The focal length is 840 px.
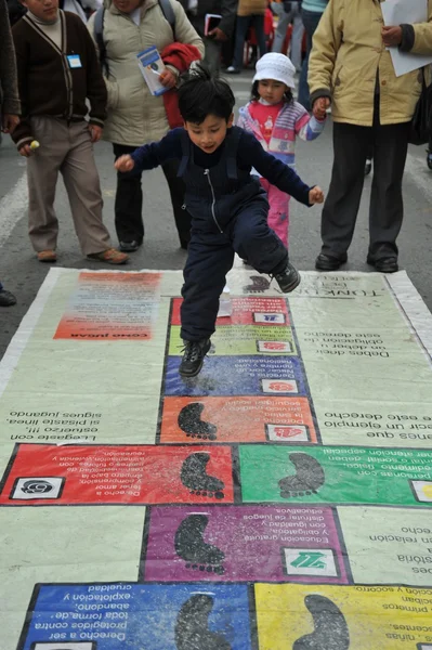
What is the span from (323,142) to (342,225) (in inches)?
141

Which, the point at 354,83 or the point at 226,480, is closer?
the point at 226,480

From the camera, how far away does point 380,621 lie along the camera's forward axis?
212cm

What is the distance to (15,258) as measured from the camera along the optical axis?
4848 mm

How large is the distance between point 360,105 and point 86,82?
143cm

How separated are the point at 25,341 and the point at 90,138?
1455mm

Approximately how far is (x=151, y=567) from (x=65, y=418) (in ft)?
2.93

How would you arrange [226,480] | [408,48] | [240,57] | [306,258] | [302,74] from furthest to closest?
[240,57] > [302,74] > [306,258] > [408,48] > [226,480]

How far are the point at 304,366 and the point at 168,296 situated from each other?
966 mm

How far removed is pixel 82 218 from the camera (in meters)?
4.70

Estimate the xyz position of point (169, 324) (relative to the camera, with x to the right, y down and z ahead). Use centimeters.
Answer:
(-21, 0, 388)

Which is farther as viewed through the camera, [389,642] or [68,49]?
[68,49]

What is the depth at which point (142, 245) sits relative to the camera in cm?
509

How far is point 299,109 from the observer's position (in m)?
4.27

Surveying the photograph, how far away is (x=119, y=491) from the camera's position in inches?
104

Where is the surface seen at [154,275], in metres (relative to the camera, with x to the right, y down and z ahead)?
(-0.32, -0.26, 4.44)

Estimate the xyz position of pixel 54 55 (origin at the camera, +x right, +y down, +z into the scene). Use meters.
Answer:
(-0.82, -1.36, 4.26)

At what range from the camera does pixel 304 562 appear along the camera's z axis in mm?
2342

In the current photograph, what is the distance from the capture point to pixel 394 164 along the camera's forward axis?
4.46 meters

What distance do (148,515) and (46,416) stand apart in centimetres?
72

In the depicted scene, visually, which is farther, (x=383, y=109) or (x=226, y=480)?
(x=383, y=109)

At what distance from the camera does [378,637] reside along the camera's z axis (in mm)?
2074

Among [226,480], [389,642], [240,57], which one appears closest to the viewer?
[389,642]
